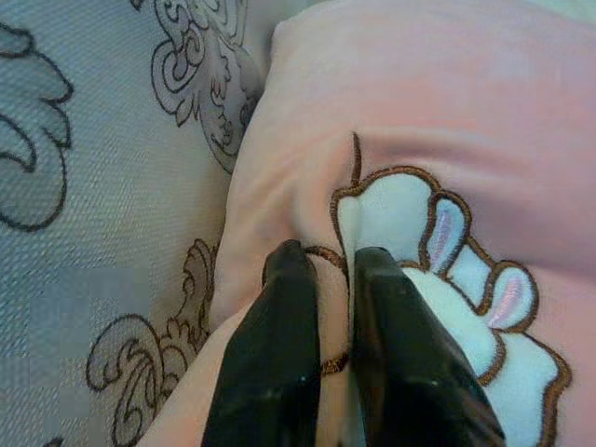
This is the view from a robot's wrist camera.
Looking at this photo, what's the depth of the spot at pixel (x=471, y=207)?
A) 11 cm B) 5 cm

A

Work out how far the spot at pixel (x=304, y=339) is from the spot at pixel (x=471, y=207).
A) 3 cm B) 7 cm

B

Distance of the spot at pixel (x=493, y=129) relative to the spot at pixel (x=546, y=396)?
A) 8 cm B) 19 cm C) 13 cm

A

